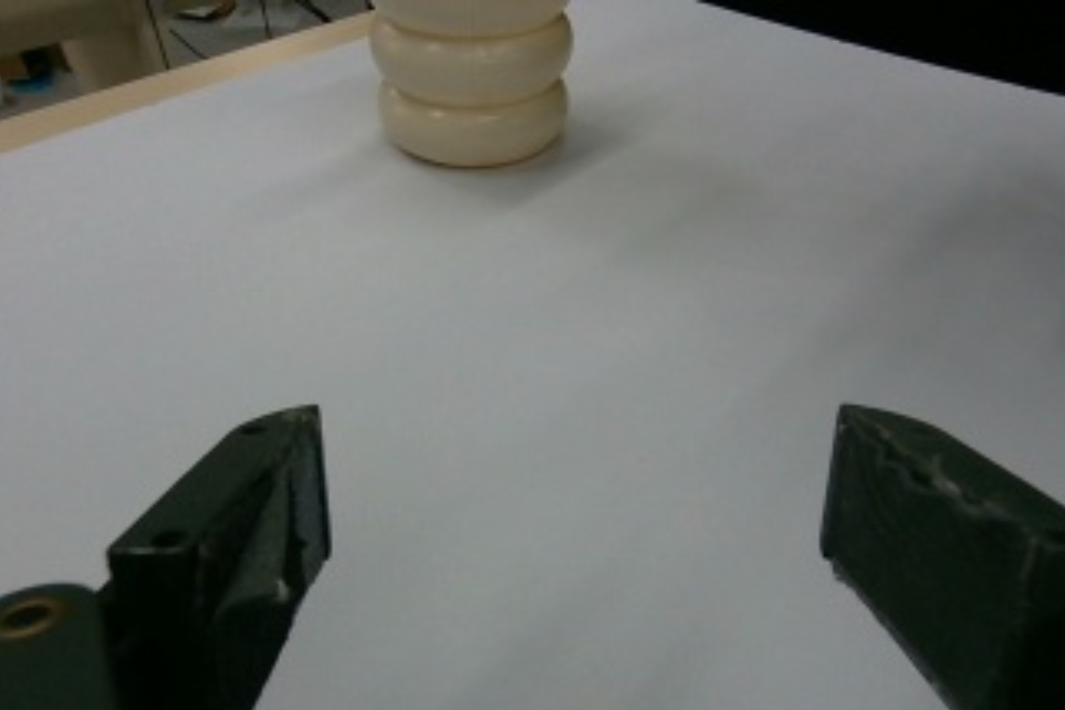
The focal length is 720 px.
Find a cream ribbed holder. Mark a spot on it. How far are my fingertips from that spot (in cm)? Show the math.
Where the fingertips would meet: at (582, 446), depth ≈ 11.4 cm
Cream ribbed holder: at (469, 54), depth ≈ 33.1 cm
Ahead = object depth − fingertip depth = 33.1 − 11.4 = 21.7 cm
Right of the fingertips ≈ -3.3 cm
Down from the fingertips ≈ -16.6 cm
Distance = √(ahead² + right² + down²) = √(21.7² + (-3.3)² + (-16.6)²) = 27.5 cm
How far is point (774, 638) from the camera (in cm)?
20.1
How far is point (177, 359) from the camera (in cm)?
27.4
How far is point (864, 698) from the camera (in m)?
0.189
